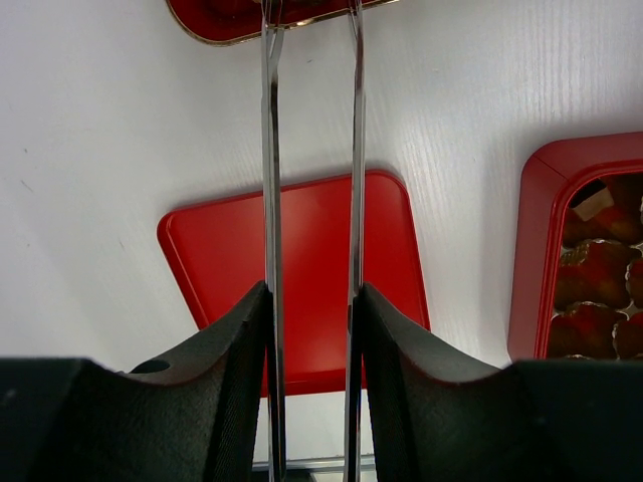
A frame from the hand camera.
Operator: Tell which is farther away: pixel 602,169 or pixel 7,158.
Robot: pixel 7,158
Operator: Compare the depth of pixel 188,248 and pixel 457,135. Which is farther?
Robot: pixel 188,248
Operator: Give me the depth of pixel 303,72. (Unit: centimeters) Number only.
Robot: 23.8
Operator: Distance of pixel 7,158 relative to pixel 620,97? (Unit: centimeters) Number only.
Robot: 41.0
